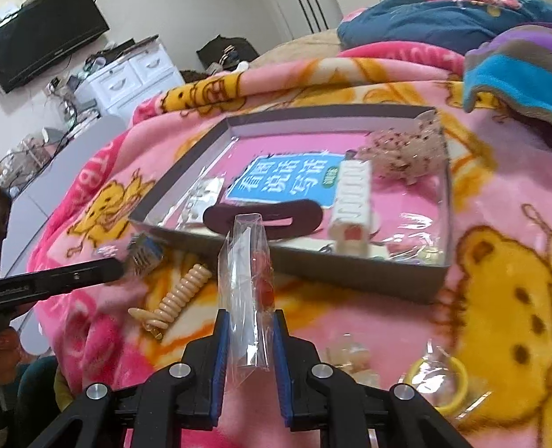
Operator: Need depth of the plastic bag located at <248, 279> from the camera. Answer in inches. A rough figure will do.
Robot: 5 inches.
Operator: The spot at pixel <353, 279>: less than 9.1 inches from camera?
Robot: Yes.
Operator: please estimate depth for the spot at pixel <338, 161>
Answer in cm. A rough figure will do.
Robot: 28 centimetres.
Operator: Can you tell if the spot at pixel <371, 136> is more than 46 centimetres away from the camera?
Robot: No.
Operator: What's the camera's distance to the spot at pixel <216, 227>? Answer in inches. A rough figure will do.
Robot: 10 inches.
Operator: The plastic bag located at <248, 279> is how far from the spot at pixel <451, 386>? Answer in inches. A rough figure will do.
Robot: 5 inches.
